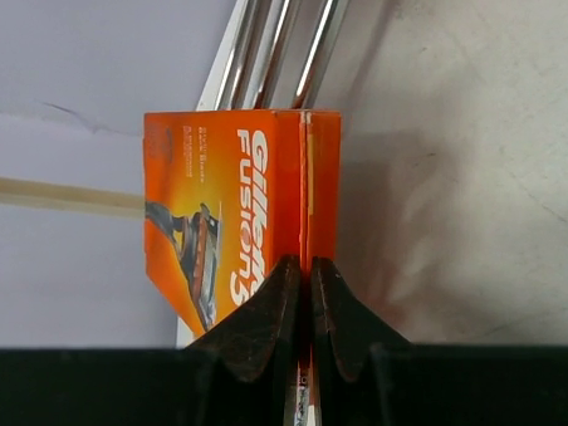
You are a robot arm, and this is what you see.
Of the spot at (372,230) and the spot at (489,294), the one farther from the camera is the spot at (372,230).
Of the two, the spot at (283,275) and the spot at (163,99), the one nearest the camera is the spot at (283,275).
The estimated distance from the spot at (365,52) to the spot at (163,99) is 18.8 inches.
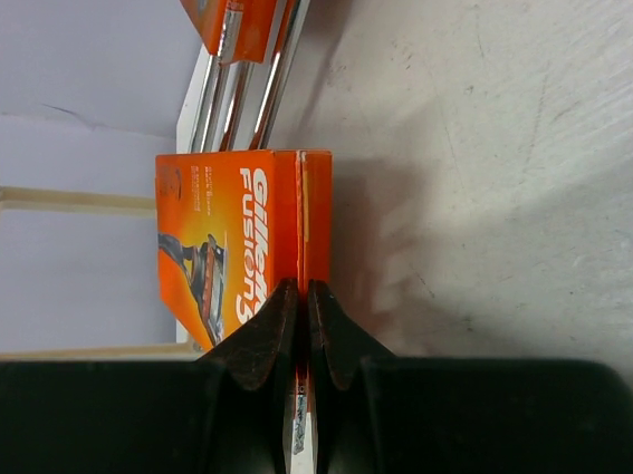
Of the spot at (588,138) and the spot at (372,260), the one farther from the camera is the spot at (372,260).
Of the two, the spot at (347,294) and the spot at (173,341), the one nearest the camera is the spot at (347,294).
The estimated distance from the spot at (431,102) to the spot at (588,138) is 2.2 inches.
